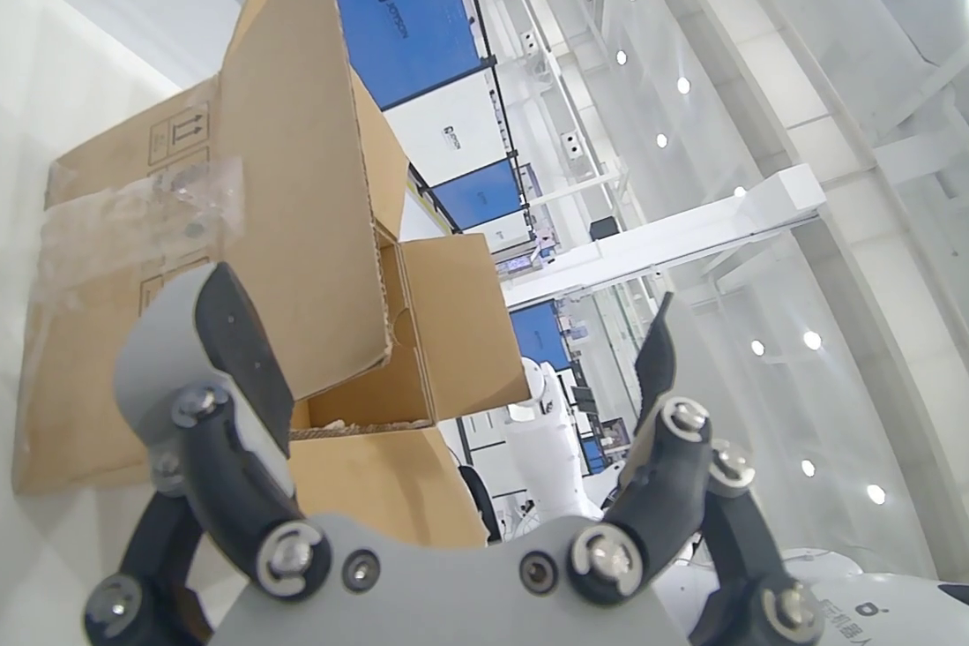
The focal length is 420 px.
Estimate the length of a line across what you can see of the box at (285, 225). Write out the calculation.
True size ~ 43.5 cm
Edges: (46, 196), (488, 250)
Size in pixels = sqrt((488 - 46)**2 + (250 - 196)**2) = 445 px
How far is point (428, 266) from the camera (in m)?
0.55
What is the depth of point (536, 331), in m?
6.15
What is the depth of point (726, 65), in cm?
467.6
